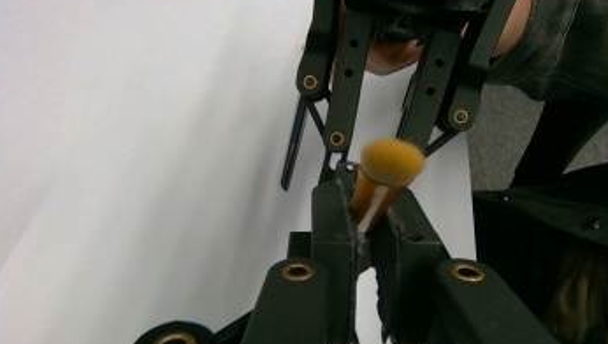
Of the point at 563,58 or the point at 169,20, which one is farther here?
the point at 169,20

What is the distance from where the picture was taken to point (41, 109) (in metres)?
0.308

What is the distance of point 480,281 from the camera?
0.066 metres

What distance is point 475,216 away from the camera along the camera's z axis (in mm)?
412

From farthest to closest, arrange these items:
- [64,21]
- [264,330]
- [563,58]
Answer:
1. [64,21]
2. [563,58]
3. [264,330]

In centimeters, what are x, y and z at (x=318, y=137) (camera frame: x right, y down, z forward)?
(1.2, -2.7, 30.7)

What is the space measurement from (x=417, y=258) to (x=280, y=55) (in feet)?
1.024

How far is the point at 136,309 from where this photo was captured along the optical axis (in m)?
0.229

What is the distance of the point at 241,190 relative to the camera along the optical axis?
0.277 m

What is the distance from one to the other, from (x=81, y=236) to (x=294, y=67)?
21.6 centimetres

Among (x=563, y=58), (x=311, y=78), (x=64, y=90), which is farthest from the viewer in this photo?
(x=64, y=90)

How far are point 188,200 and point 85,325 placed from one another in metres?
0.096

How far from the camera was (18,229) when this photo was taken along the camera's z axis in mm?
253

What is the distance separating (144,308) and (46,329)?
5.3 centimetres

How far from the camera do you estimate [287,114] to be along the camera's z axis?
0.319 m

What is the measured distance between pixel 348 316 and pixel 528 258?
0.351m

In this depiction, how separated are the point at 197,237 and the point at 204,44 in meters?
0.192

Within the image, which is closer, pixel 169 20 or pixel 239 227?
pixel 239 227

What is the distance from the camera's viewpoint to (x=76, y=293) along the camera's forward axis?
0.233 metres

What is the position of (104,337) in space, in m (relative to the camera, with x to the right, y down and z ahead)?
(-0.114, 0.095, 0.220)

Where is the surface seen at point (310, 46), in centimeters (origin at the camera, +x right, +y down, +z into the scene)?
(0.3, -4.8, 14.7)

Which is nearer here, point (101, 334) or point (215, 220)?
point (101, 334)

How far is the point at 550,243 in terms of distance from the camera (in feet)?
1.168
